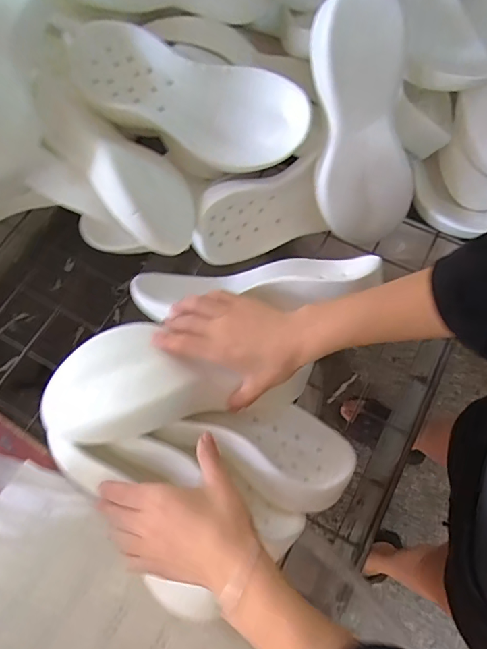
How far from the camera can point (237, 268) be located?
1.922 feet

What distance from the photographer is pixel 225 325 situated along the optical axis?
43.1 centimetres

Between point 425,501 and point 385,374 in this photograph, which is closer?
point 385,374

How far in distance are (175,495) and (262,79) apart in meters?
0.438

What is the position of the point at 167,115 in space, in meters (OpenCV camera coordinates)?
(-0.087, -0.240, 0.517)

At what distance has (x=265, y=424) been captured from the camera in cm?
49.1

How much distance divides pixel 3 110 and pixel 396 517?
47.98 inches

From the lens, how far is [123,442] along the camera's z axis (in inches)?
16.67

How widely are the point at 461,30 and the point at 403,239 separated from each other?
39.0cm

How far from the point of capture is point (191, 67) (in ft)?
1.680

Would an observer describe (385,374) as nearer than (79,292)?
Yes

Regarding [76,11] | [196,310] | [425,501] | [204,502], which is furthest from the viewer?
[425,501]

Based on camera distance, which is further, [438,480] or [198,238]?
[438,480]

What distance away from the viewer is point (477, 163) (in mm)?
553

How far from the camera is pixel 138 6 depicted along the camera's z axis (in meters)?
0.531

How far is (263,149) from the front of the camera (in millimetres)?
520

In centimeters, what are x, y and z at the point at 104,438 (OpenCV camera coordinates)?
(-13.0, 10.6, 41.8)

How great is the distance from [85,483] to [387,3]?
0.550 metres

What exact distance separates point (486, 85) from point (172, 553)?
1.817ft

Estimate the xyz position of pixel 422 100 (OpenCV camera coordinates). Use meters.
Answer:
(0.209, -0.262, 0.525)

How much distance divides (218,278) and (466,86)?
1.145ft

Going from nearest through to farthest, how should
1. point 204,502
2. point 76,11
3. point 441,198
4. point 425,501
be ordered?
1. point 204,502
2. point 76,11
3. point 441,198
4. point 425,501

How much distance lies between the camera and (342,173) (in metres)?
0.534
